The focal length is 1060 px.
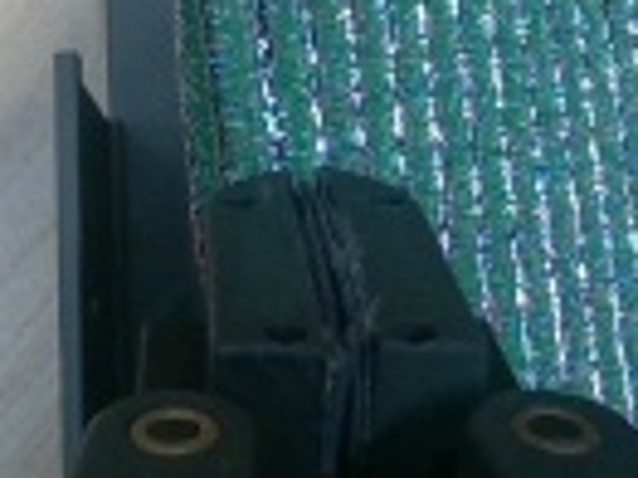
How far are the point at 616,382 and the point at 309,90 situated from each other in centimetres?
5.9

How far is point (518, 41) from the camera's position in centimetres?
15.9

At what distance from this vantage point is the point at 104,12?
18.5 centimetres

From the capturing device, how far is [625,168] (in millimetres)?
165

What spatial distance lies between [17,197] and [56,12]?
3.4 cm

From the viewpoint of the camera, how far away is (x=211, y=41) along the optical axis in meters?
0.125

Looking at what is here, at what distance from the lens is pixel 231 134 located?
121 mm

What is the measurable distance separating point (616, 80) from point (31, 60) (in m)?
0.098

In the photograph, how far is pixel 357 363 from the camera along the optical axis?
0.083 m

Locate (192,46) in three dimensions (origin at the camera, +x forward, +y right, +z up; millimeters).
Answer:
(127, -16, 23)

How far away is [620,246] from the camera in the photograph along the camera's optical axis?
6.24 inches

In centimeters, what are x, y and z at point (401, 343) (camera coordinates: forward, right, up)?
(8.2, 0.6, -0.8)

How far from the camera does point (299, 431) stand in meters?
0.082

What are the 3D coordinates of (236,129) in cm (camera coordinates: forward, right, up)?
(12.2, -1.0, 1.3)

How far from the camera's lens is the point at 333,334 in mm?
85

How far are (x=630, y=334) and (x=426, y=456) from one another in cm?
8.0
